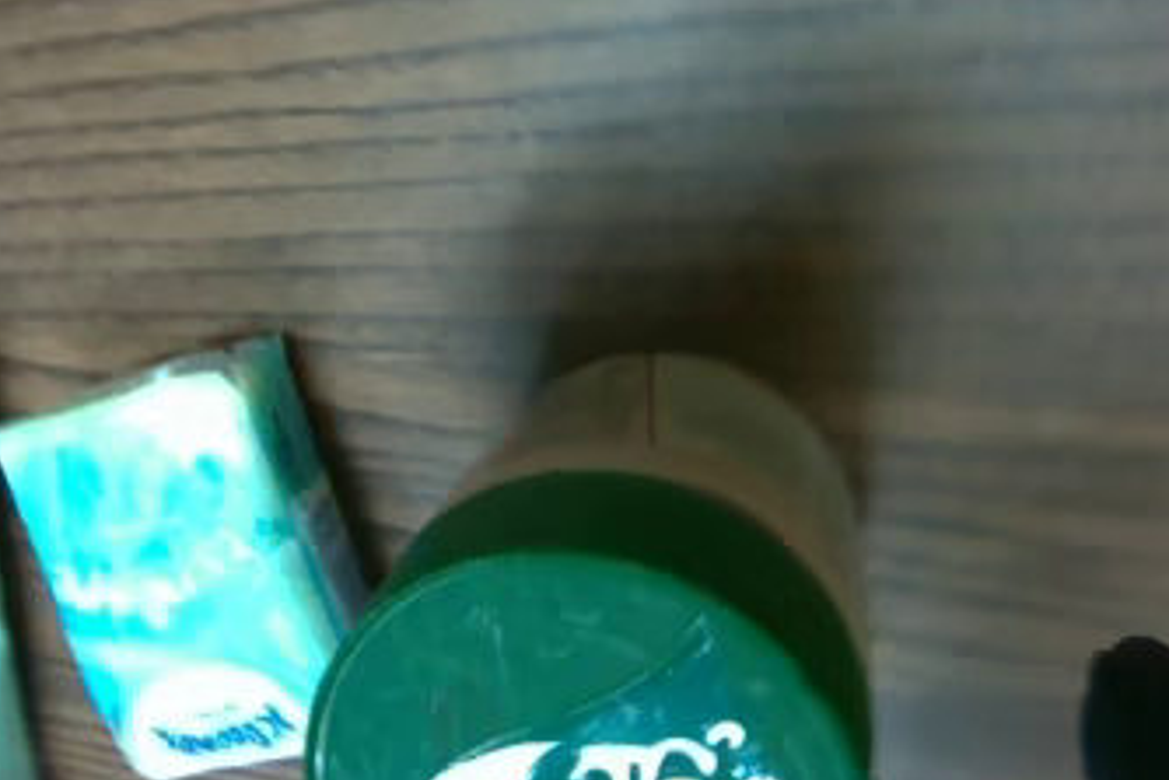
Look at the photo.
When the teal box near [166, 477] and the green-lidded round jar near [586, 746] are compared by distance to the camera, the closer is the green-lidded round jar.
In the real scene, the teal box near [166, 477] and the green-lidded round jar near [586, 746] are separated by 10.3 cm, point to point.
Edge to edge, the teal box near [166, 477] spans 5.2 cm.
